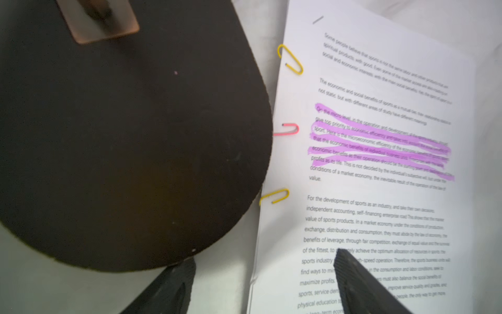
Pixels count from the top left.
* **depth reading for the yellow clip at x=281, y=45:** 11.7 cm
* **depth reading for the pink clip at x=295, y=131:** 11.8 cm
* **the pink clip at x=295, y=131 left-right relation to gripper:** right
* **the yellow clip at x=281, y=45 height off gripper centerline, wrist view:** up 9.8 cm
* **the yellow clip at x=281, y=45 left/right of gripper:** right
* **Vertical direction from the gripper's centerline to the pink clip at x=295, y=131 in wrist view:** up
